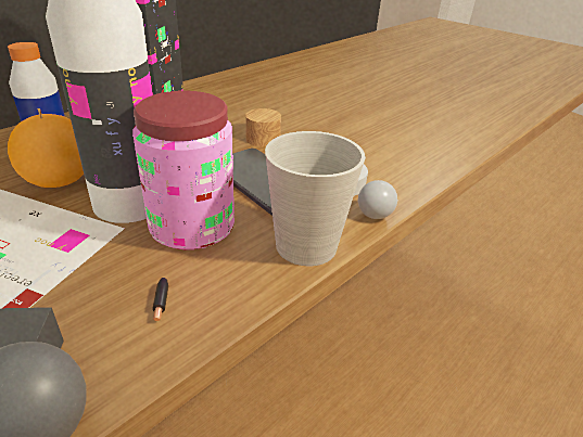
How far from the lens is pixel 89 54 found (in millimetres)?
361

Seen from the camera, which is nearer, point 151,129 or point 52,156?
point 151,129

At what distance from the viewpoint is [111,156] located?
413 millimetres

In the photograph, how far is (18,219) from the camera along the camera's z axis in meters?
0.450

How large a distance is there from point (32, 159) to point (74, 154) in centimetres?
4.0

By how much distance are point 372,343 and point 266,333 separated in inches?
32.42

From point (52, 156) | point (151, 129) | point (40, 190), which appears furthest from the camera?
point (40, 190)

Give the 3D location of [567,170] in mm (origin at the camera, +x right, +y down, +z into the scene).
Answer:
(1126, -194, 1941)

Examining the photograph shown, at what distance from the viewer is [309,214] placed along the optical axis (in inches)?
14.74

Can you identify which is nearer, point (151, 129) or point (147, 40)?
point (151, 129)

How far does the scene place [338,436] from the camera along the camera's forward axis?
3.050 feet

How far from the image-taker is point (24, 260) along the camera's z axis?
0.400 meters

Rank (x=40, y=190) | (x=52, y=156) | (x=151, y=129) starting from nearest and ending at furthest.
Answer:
(x=151, y=129) < (x=52, y=156) < (x=40, y=190)

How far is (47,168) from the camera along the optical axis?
461 mm

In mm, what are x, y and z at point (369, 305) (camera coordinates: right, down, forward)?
(209, 234, 1242)

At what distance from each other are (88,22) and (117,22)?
0.86 inches

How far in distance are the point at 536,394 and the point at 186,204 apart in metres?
0.999

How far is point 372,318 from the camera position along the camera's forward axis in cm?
120.4

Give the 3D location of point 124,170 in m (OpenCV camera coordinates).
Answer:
(-0.156, -0.044, 0.424)

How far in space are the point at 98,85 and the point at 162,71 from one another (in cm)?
18.6

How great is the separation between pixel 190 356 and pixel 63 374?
0.318 feet

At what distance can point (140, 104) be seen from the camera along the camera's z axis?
0.382m
